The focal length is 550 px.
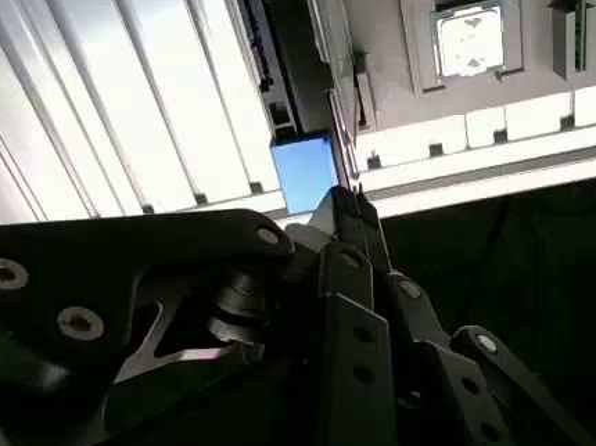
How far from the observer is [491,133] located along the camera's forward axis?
34.2cm

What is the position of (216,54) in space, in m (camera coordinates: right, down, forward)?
(-0.048, -0.099, 0.333)

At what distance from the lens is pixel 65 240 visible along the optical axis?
8.5cm

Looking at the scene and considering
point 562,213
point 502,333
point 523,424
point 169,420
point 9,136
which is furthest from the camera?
point 502,333

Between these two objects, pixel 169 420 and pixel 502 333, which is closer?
pixel 169 420

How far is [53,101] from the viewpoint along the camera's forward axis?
13.96 inches

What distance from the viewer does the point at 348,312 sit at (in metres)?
0.10

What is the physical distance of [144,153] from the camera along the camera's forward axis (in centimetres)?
36.7

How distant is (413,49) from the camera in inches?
11.98

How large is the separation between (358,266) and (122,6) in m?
0.27

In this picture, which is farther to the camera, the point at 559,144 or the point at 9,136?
the point at 9,136

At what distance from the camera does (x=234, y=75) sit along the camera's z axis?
338 mm

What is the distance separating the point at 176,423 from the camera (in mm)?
70

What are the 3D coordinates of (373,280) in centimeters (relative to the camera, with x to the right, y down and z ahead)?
(1.8, 1.4, 13.0)

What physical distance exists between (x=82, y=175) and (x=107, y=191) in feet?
0.06

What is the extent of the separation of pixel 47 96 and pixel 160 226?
29.6cm

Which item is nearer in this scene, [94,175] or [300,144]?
[300,144]

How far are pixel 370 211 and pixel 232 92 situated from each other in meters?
0.20

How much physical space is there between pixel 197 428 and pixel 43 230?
0.128ft

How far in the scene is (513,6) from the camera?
29.1cm

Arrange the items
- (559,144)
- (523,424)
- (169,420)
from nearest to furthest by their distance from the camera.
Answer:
1. (169,420)
2. (523,424)
3. (559,144)

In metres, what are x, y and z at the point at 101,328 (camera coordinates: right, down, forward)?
(-0.027, 0.014, 0.074)

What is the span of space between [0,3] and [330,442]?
0.35 meters
